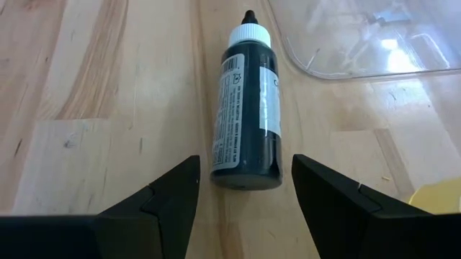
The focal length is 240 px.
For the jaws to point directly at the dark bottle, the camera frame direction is up.
